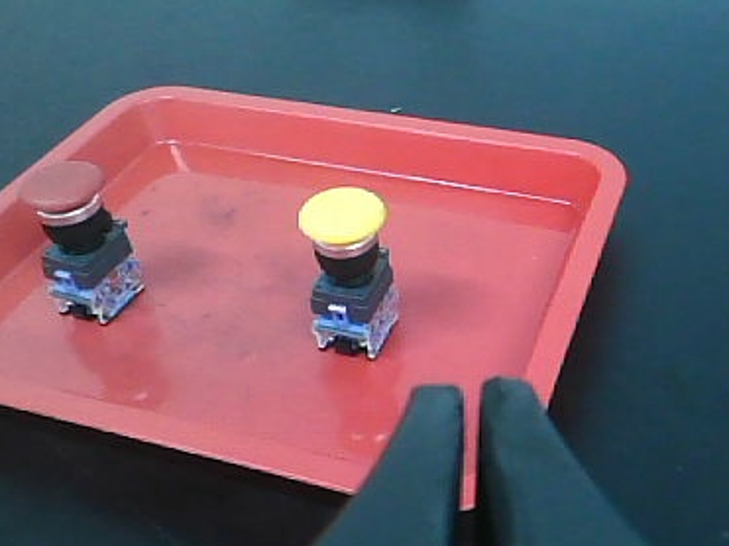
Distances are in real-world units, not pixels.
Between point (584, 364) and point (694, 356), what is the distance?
0.052m

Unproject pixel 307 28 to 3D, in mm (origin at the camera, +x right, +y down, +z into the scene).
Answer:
(-45, -193, 768)

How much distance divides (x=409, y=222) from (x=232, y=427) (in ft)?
0.535

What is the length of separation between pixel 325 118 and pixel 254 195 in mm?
63

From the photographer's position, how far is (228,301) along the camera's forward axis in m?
0.513

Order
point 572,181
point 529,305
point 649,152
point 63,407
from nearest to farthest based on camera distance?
point 63,407, point 529,305, point 572,181, point 649,152

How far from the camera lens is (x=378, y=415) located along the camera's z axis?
442mm

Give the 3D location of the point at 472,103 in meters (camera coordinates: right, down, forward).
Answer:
(0.073, -0.115, 0.651)

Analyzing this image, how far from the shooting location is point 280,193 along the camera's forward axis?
1.926 feet

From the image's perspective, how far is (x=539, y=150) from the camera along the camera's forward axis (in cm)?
54.3

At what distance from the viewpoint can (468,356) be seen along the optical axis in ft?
1.521

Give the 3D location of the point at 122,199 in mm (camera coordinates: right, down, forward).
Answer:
(-143, -45, 600)

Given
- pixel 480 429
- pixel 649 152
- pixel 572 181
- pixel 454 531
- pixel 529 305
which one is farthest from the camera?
pixel 649 152

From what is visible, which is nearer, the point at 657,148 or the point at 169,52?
the point at 657,148

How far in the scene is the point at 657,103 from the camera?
24.69 inches

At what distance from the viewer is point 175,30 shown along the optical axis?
2.580 feet

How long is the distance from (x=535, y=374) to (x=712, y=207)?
193 mm

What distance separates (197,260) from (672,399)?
26.3 centimetres

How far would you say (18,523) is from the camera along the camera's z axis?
42.7 centimetres

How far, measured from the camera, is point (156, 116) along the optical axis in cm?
63.6

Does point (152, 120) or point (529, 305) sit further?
point (152, 120)

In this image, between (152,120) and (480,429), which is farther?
(152,120)

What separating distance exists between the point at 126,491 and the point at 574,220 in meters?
0.267
